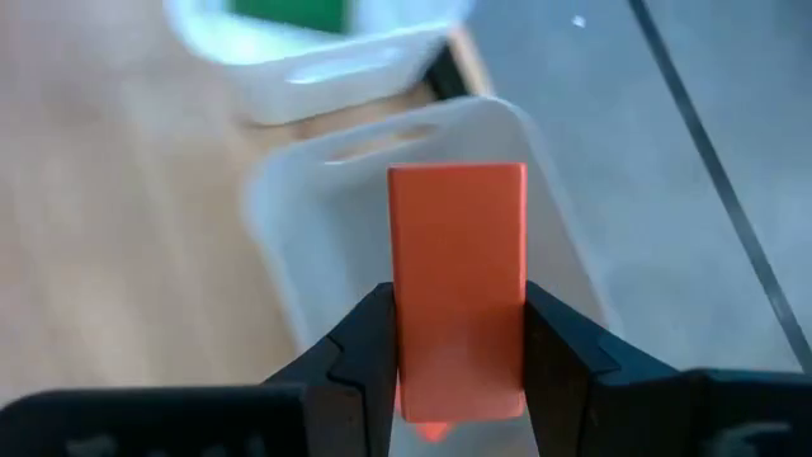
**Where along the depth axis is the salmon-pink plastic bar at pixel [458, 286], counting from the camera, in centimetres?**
Depth: 8.8 centimetres.

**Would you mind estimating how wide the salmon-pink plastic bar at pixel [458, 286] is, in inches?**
Close to 1.1 inches.

